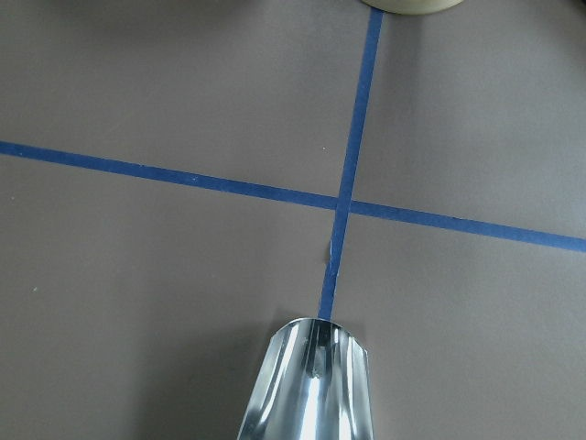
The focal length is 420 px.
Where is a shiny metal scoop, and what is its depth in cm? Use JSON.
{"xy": [309, 393], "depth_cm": 30.4}
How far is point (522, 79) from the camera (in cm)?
33.4
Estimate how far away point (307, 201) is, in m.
0.33
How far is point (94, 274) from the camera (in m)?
0.33
